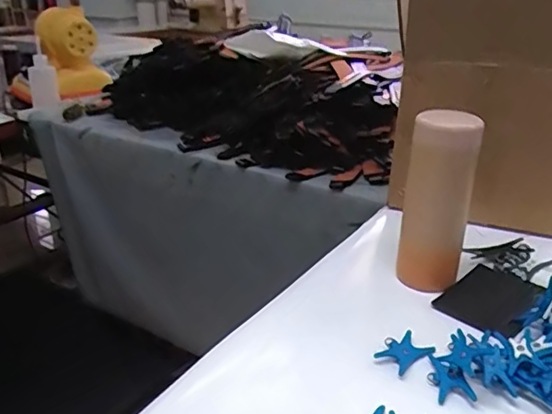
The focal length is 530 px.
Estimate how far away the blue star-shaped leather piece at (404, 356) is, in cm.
44.4
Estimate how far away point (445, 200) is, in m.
0.49
